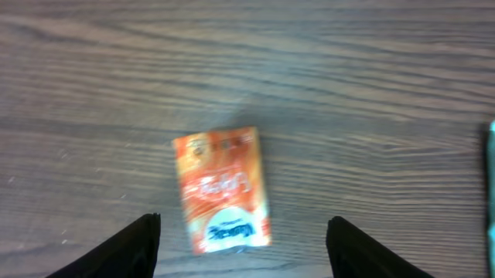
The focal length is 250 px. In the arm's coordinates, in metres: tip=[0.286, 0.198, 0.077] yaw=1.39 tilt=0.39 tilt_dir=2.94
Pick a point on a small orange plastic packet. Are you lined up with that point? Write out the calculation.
Small orange plastic packet: pixel (219, 157)
Where the gripper would land: (244, 191)
Error right in the image: about -0.015 m
Error up in the image: about 0.022 m
Image right, in the arm's axes = (cos(yaw), sin(yaw)) = (cos(1.39), sin(1.39)) = (0.180, 0.984)
Image up, in the arm's axes = (-sin(yaw), cos(yaw)) = (-0.984, 0.180)
Move = error right * image right + error up * image up = -0.015 * (0.180, 0.984) + 0.022 * (-0.984, 0.180) = (-0.024, -0.011) m
New position = tip + move = (0.286, 0.198) + (-0.024, -0.011) = (0.262, 0.187) m
Length of the move = sqrt((-0.024)^2 + (-0.011)^2) = 0.026 m
Lined up (within 0.02 m)? 0.026 >= 0.02, so no
